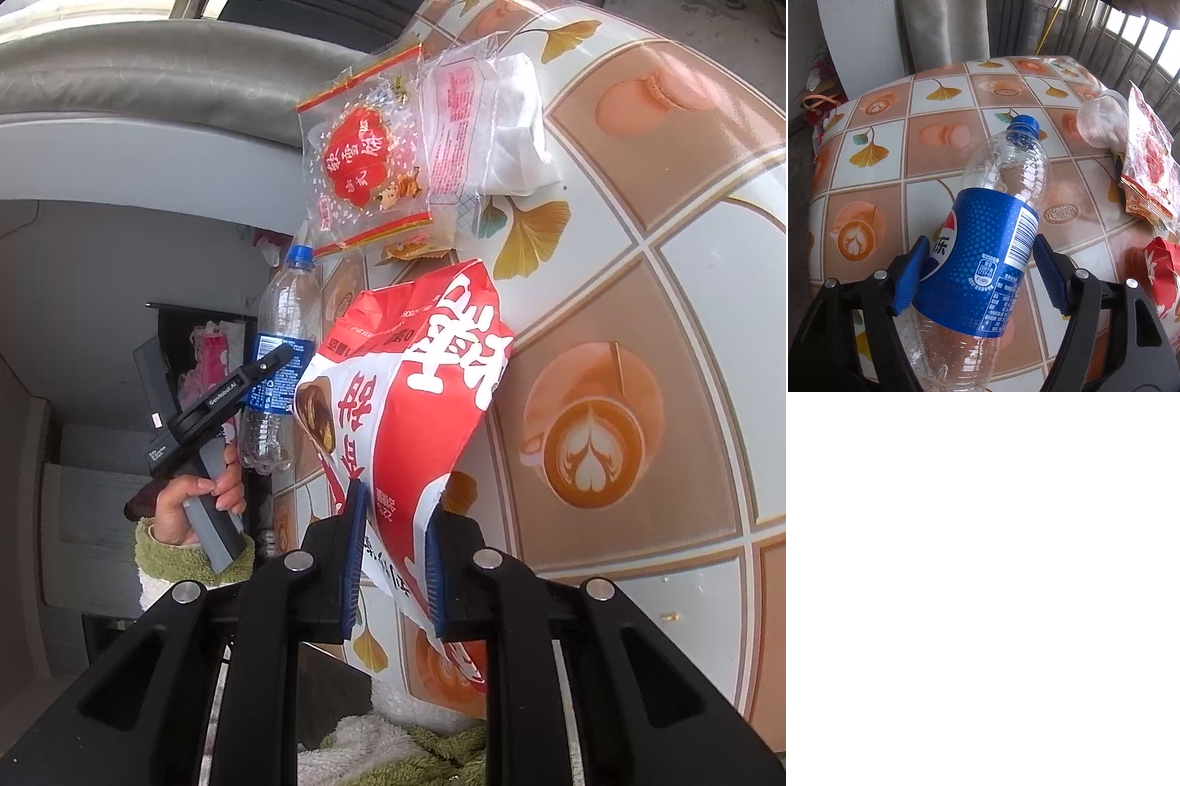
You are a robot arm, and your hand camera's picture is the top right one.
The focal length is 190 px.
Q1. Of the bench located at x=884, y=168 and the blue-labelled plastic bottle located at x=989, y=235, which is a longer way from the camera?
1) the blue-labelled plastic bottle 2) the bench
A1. 2) the bench

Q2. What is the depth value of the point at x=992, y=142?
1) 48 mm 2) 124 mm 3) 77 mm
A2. 2) 124 mm

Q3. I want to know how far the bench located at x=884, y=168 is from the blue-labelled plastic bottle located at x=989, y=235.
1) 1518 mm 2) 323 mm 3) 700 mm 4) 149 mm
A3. 4) 149 mm

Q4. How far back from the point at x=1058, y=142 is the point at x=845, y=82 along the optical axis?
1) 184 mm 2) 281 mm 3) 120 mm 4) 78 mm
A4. 2) 281 mm

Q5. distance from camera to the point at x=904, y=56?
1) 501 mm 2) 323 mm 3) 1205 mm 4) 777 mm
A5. 1) 501 mm

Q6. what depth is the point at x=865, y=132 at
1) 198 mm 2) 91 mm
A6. 1) 198 mm

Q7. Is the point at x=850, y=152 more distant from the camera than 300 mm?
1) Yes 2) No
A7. 2) No

